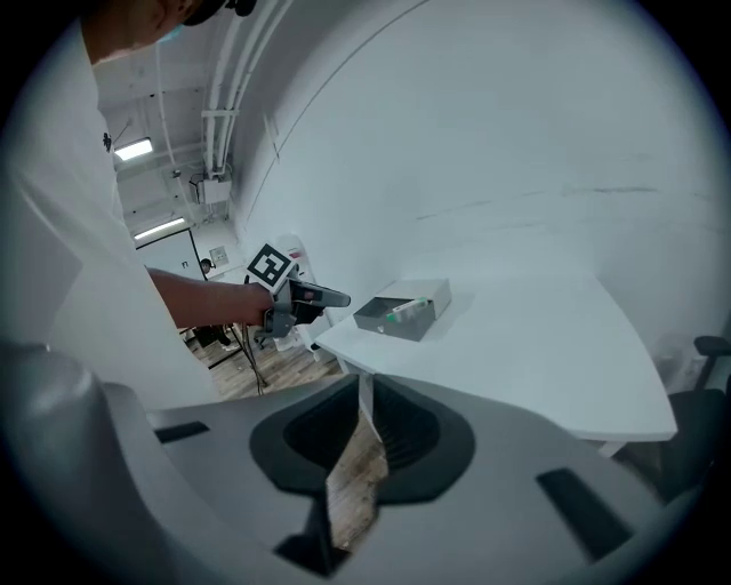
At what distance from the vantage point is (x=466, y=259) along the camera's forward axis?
26.43 inches

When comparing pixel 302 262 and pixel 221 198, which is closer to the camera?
pixel 302 262

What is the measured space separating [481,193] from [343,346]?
72.3 centimetres

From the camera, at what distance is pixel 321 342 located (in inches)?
21.21

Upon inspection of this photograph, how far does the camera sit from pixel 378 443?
77.3 cm

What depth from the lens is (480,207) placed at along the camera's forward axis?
0.549 m

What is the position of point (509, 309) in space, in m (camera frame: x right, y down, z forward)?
(0.394, 0.048, 0.393)

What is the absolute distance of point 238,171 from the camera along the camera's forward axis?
6.968ft

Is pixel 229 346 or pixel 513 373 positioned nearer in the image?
pixel 513 373

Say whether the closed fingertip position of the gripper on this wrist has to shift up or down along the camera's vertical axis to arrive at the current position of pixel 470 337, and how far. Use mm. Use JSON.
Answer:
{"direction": "down", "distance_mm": 53}

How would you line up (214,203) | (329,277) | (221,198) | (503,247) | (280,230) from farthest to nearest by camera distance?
(214,203), (221,198), (280,230), (329,277), (503,247)

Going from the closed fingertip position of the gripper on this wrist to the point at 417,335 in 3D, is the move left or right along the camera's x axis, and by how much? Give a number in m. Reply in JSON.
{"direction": "right", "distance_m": 0.130}

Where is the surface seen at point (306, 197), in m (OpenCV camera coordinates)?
(-0.472, -0.748, 1.225)

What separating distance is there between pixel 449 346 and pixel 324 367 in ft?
4.751

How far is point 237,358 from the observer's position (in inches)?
80.32

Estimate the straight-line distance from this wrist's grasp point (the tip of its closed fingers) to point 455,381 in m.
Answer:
0.255

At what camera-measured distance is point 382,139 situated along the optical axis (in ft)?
2.195

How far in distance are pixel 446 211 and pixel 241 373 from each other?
2.468 meters

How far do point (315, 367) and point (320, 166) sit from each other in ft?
5.548

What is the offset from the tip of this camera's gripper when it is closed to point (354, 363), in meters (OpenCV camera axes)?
(-0.023, 0.130, 0.310)

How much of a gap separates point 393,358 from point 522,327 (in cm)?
31.5

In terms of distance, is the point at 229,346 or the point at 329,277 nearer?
the point at 329,277

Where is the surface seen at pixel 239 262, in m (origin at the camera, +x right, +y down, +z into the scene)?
(-3.377, -0.785, 3.950)

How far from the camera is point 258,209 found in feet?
6.611

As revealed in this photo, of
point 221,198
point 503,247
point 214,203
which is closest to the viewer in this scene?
point 503,247

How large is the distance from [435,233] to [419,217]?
0.344 ft

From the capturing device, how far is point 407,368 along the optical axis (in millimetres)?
336
